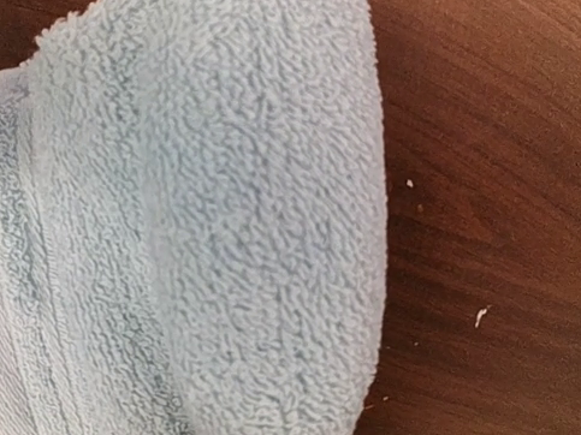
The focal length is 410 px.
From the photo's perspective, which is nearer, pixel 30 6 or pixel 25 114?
pixel 25 114

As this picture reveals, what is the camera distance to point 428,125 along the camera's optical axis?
0.124 meters

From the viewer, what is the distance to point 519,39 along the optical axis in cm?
13.0

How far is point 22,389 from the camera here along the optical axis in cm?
8.6

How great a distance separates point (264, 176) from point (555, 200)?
4.66 inches

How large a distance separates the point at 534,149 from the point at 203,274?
124mm

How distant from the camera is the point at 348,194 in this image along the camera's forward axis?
64 mm

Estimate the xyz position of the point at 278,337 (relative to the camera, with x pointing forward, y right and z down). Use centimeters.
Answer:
(6.0, -0.2, 1.8)

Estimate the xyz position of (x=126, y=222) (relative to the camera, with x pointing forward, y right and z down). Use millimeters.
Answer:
(86, -36, 1)

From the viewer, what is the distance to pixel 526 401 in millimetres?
120

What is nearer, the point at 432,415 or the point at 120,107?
the point at 120,107

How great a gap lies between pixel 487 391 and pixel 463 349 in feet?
0.065

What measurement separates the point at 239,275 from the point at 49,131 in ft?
0.214

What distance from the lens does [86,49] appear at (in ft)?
0.263

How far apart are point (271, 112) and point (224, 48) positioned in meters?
0.014

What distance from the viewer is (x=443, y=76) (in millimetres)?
125

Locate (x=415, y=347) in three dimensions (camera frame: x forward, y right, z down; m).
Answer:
(0.118, 0.039, 0.040)

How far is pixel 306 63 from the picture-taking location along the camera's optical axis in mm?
63

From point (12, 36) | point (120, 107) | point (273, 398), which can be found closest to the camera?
point (273, 398)

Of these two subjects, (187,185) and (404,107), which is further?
(404,107)

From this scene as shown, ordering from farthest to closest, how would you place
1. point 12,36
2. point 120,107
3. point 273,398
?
point 12,36
point 120,107
point 273,398

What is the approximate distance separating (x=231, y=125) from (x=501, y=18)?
12.9 cm

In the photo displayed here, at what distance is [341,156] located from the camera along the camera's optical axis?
64 mm
